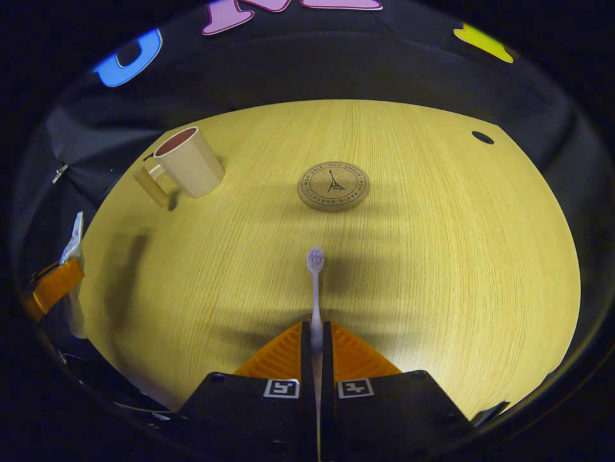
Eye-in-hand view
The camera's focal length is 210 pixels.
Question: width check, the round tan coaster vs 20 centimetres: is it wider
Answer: No.

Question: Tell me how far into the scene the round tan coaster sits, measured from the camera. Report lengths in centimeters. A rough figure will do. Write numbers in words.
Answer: Twenty-five centimetres.

